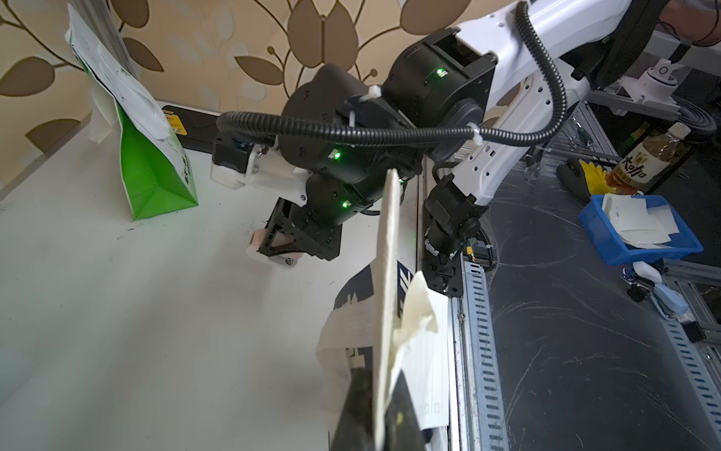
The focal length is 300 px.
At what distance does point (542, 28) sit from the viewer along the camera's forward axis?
244 millimetres

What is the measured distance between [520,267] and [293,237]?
1.421 feet

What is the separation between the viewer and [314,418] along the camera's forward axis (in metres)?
0.396

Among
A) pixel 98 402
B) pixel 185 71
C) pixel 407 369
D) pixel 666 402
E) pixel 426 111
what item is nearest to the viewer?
pixel 407 369

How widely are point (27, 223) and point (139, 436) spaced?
379 millimetres

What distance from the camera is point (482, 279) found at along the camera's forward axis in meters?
0.525

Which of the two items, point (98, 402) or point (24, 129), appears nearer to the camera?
point (98, 402)

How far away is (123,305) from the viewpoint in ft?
1.481

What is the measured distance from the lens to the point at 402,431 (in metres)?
0.068

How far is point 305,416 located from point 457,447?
0.198 m

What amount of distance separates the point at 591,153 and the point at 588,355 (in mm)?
562

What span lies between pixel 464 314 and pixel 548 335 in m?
0.142

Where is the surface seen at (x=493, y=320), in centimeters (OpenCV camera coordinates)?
(22.0, 14.4, 48.5)

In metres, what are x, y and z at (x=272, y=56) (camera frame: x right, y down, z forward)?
(-0.192, -0.353, 0.670)

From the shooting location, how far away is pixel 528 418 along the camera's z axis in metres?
0.409

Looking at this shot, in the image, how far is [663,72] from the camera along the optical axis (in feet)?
2.934

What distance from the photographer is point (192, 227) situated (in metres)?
0.534

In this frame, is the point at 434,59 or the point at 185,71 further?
the point at 185,71

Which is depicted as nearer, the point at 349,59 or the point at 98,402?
the point at 98,402

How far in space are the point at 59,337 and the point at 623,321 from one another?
33.58 inches

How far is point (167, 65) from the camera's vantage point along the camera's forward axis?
72.8 centimetres

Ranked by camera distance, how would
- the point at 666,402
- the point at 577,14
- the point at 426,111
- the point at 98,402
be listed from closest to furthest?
the point at 426,111 < the point at 577,14 < the point at 98,402 < the point at 666,402

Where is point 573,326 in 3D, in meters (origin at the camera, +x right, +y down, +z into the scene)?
(0.359, 0.158, 0.490)
